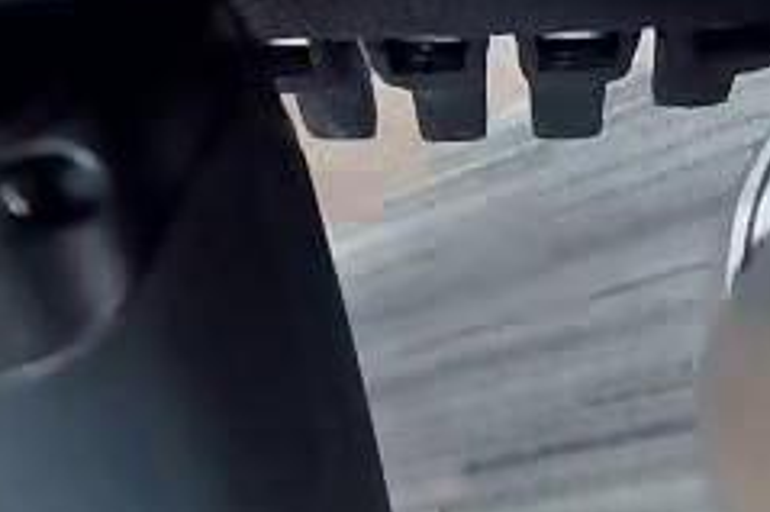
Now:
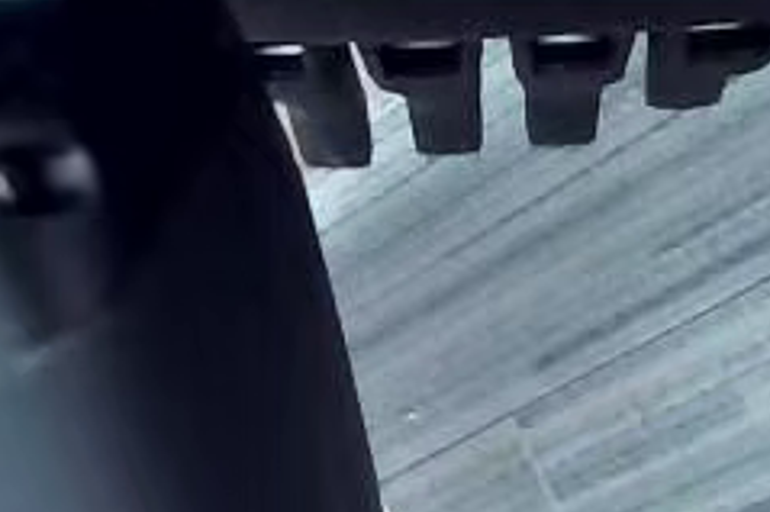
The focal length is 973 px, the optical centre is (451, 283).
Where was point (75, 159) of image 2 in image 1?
on the gripper
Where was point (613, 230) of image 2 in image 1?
[551, 376]
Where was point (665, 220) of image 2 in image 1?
[596, 382]
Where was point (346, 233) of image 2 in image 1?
hidden
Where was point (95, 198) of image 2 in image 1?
on the gripper
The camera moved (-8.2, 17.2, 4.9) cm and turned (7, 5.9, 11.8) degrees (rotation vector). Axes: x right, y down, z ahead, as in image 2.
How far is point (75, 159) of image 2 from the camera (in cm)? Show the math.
In image 1: it moves with the camera, so can't triangulate
Depth by eye ~ 4.8 cm
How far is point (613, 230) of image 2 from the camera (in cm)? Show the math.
In image 1: (551, 376)
Lens distortion: small
Corrected for the turn = (551, 376) rotated by (-7, -5.9, -11.8) degrees = (481, 484)
Disparity in y = 484 - 230 = 254 px
Pixels from centre = 484 - 283 = 201 px
Depth = (focal length * move down - pixels from centre * move ahead) / disparity = (973 * 17.2 - 201 * 4.9) / 254 = (16735.6 - 984.9) / 254 = 15750.7 / 254 = 62.0 cm
